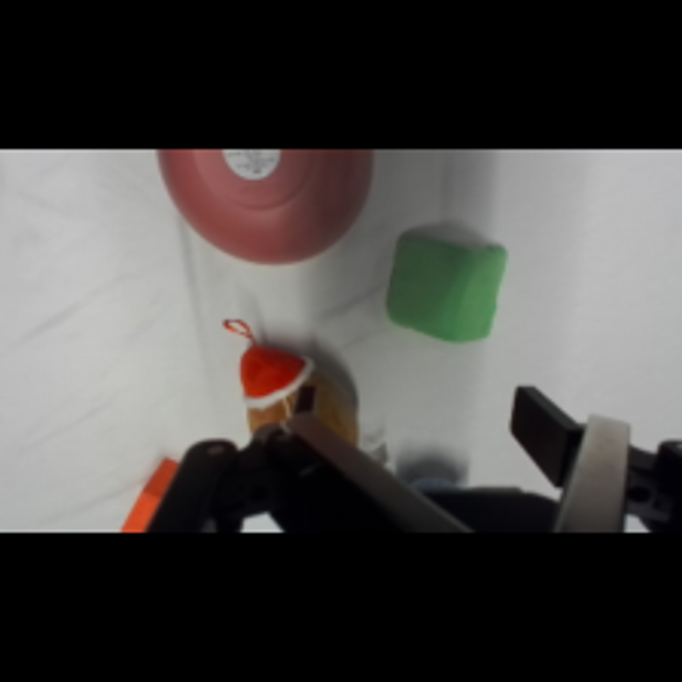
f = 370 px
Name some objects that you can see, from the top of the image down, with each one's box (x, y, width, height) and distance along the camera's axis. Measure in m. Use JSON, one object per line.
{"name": "red bowl", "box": [158, 149, 213, 116], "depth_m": 0.263}
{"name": "green block", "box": [387, 234, 121, 110], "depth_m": 0.301}
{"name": "plush toy with santa hat", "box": [225, 320, 134, 125], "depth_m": 0.301}

